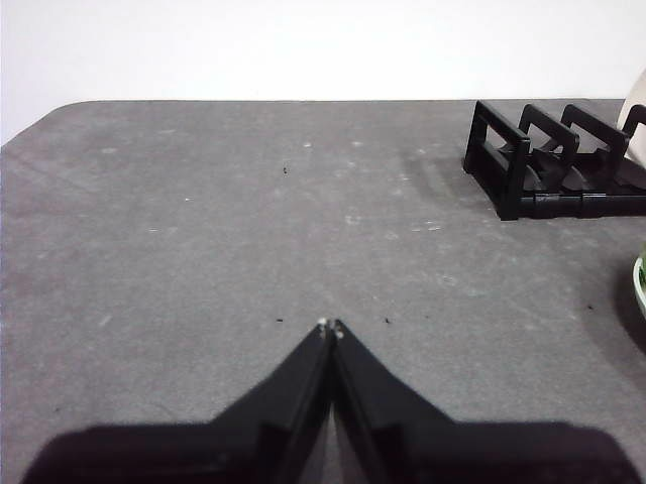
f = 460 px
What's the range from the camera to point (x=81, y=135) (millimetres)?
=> 586
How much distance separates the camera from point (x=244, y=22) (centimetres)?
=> 67.7
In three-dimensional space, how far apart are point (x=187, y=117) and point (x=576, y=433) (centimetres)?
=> 67.5
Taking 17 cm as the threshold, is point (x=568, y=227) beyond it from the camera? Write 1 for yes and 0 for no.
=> 1
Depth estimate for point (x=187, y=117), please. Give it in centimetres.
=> 65.6
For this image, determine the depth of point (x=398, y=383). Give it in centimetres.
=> 9.2
